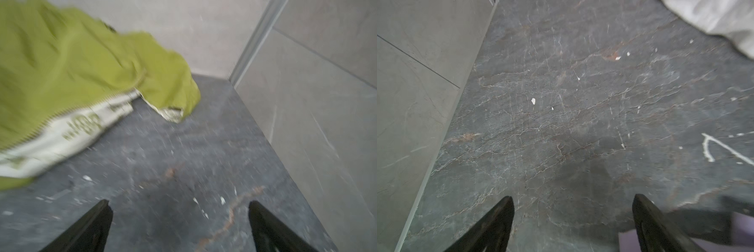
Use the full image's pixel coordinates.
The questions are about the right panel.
Q: I need to point straight at the white cloth at (736, 22). How much left/right, how much up/down? I need it in mm. Number only. Use signs: + is right and down.
A: 171, -108
